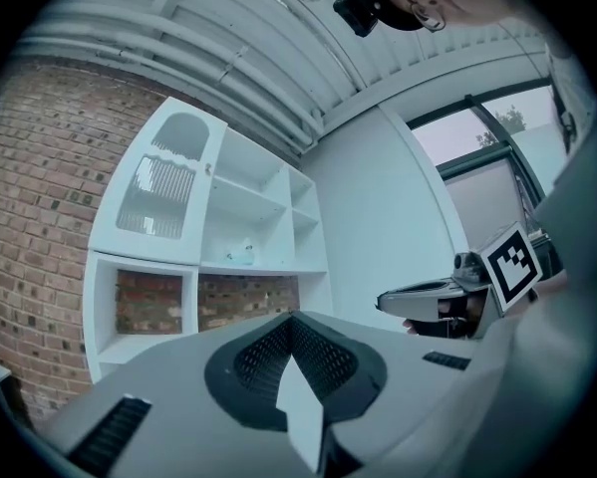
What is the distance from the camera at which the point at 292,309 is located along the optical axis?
101.8 cm

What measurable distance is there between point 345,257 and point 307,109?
157.7cm

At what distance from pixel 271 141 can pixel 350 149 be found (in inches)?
30.63

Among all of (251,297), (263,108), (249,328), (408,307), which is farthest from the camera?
(263,108)

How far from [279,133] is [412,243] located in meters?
1.40

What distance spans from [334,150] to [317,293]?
4.366 feet

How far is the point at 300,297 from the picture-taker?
3.224 ft

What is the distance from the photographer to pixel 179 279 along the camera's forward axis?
0.54 metres

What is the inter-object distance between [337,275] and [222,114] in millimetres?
1638

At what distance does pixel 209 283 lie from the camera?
0.65 meters

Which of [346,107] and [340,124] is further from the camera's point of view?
[340,124]

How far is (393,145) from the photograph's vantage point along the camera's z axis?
39.16 inches

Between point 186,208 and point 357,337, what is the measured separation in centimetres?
49.3

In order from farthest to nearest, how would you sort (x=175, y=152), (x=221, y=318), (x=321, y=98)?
(x=321, y=98)
(x=221, y=318)
(x=175, y=152)

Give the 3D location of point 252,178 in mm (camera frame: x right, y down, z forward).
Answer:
(-295, -391, 908)

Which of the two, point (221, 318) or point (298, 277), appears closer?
point (221, 318)

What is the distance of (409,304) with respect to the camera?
0.14 meters

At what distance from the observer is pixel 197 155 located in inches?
17.04

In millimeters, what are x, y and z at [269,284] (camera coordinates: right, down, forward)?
(-183, 290, 926)

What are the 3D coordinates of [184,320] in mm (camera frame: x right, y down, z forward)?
(-397, 289, 414)

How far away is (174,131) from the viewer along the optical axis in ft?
1.22

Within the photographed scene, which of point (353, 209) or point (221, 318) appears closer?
point (221, 318)

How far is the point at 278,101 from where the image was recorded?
1.00 m
